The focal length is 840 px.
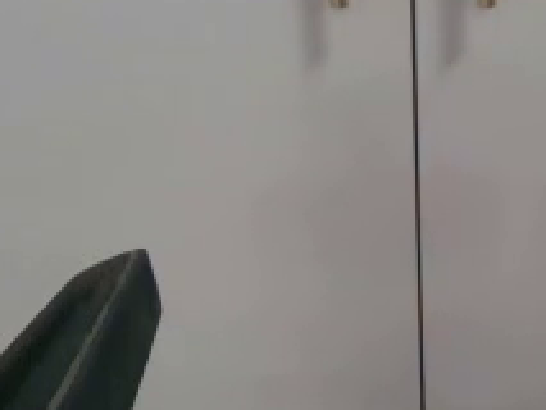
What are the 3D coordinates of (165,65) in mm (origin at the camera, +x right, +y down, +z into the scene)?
(-60, -79, 516)

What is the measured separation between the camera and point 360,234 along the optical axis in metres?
0.567

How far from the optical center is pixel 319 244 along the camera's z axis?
57.5 centimetres

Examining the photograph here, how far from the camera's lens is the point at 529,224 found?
0.547 meters

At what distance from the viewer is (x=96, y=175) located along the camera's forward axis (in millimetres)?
565

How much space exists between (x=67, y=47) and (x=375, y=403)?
34.4 cm

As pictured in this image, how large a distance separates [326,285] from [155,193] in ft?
0.433

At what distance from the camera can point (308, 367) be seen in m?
0.643

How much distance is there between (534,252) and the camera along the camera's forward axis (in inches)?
21.99

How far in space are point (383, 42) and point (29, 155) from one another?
23.4 centimetres

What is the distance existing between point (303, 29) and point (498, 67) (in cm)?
11.4

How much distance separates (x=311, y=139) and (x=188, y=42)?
0.091 m

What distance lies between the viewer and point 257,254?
58.7 centimetres

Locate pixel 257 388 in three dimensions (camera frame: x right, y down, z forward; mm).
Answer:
(-12, 144, 661)

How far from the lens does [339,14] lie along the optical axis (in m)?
0.484

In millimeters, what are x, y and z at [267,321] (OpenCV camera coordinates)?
(-3, 86, 620)

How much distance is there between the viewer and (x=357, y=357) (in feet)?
2.069

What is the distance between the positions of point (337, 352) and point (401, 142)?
187mm
